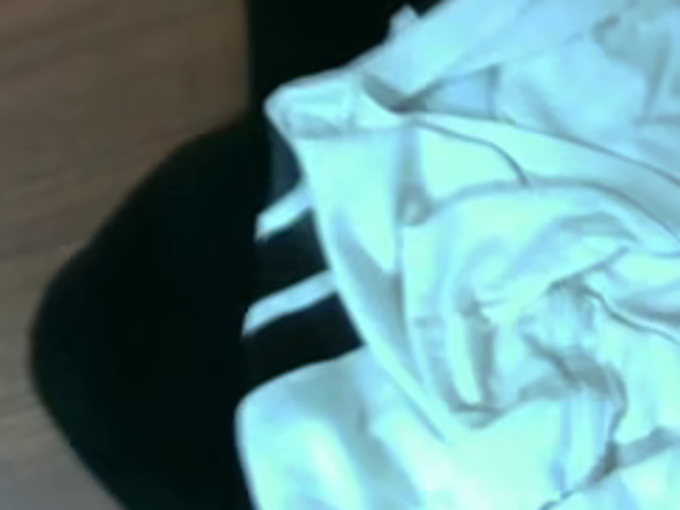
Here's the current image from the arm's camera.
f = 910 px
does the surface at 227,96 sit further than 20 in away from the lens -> no
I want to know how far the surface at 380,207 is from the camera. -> 28.0 cm
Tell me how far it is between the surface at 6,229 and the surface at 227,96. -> 9.0 cm
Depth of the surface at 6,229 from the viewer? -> 32.7 cm
